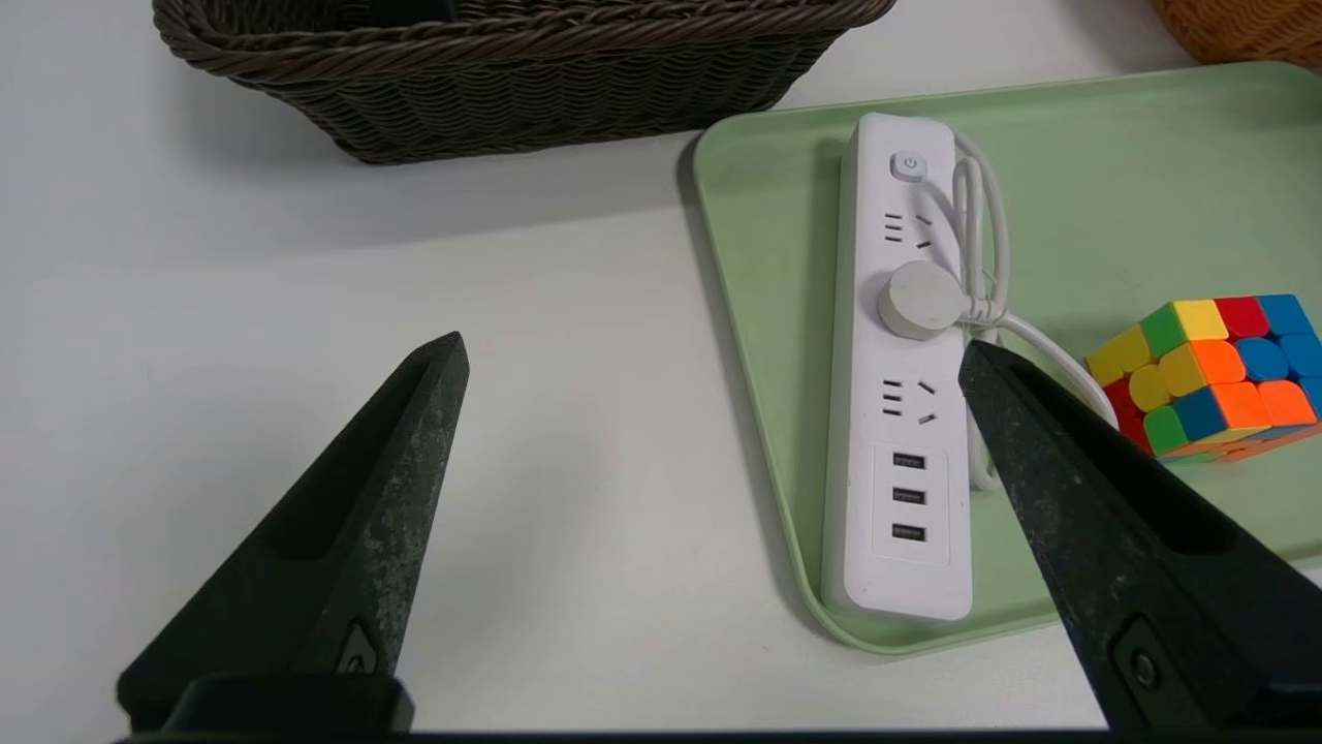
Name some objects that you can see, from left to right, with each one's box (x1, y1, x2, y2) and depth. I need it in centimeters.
- dark brown wicker basket: [153, 0, 894, 163], 27.9 cm
- green tray: [694, 63, 1322, 655], 35.7 cm
- white power strip: [822, 114, 972, 620], 24.8 cm
- colorful rubik's cube: [1088, 295, 1322, 462], 25.2 cm

